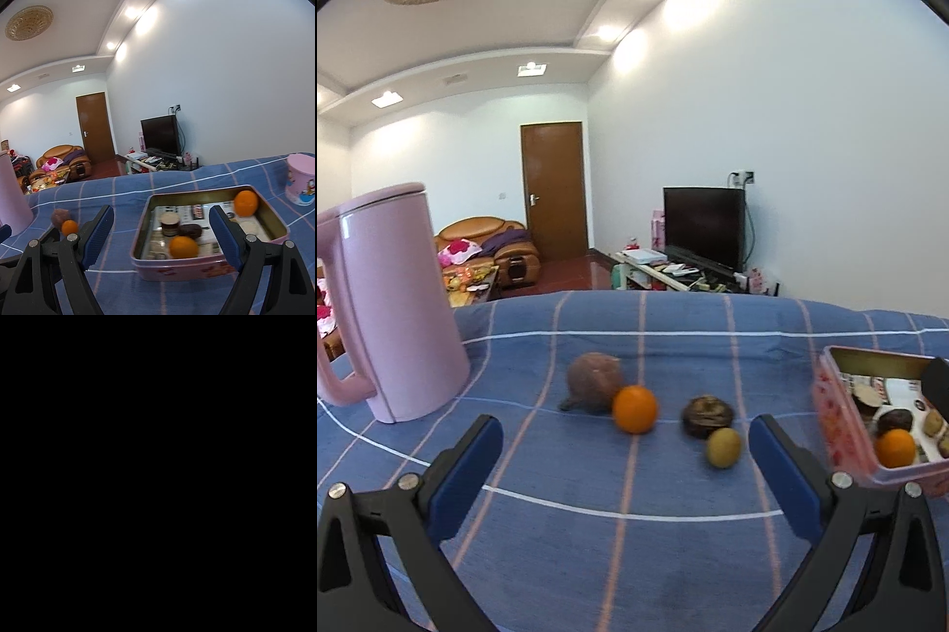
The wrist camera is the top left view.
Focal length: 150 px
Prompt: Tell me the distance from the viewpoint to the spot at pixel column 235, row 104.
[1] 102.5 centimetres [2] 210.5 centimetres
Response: [1]

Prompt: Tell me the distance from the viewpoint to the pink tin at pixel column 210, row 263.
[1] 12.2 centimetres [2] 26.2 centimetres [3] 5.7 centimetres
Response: [1]

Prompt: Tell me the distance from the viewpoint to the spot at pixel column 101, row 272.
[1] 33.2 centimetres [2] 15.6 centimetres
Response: [2]

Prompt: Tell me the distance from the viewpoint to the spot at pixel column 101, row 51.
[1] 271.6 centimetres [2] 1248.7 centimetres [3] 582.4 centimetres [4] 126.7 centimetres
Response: [1]

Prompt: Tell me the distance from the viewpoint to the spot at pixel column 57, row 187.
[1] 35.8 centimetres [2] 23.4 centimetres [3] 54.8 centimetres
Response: [1]

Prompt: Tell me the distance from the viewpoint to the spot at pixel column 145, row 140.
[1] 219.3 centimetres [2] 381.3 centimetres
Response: [1]

